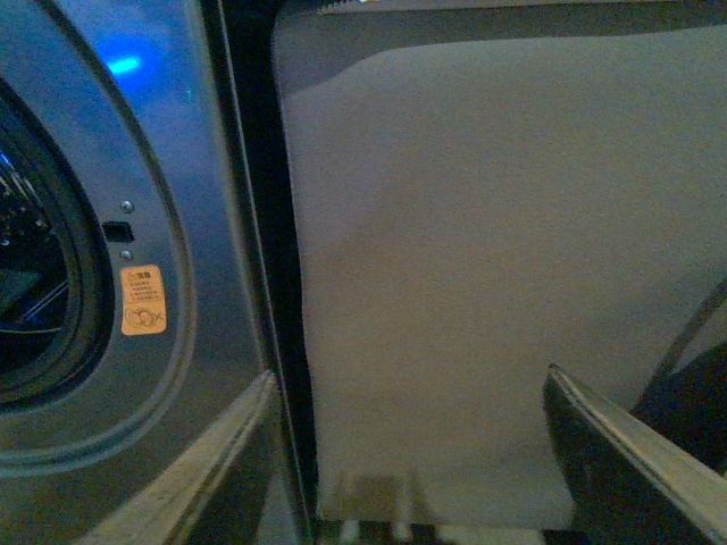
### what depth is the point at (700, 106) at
roughly 25.9 centimeters

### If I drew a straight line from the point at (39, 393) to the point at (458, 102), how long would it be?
roughly 43.4 centimeters

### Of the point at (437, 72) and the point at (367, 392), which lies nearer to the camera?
the point at (437, 72)

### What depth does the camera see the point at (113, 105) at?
roughly 26.9 centimeters

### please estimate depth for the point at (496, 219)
roughly 30.1 centimeters

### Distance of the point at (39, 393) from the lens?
roughly 40.9 centimeters

